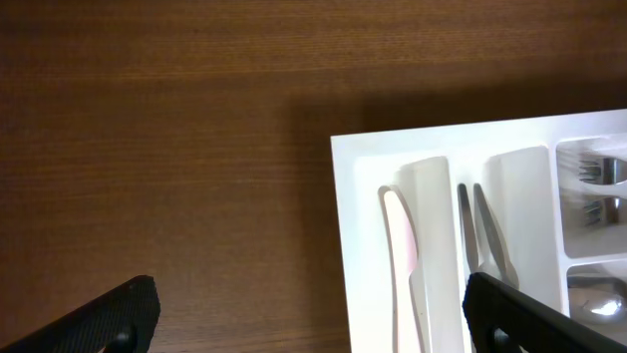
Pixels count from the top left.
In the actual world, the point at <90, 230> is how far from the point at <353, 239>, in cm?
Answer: Somewhere around 24.2 centimetres.
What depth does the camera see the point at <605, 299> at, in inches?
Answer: About 11.5 inches from the camera.
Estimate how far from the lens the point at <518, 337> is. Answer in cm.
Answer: Its depth is about 7.2 centimetres.
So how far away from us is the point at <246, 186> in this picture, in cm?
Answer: I'd estimate 30.0 centimetres.
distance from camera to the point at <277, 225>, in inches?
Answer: I'd say 11.8 inches.
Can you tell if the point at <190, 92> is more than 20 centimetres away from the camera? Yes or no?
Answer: yes
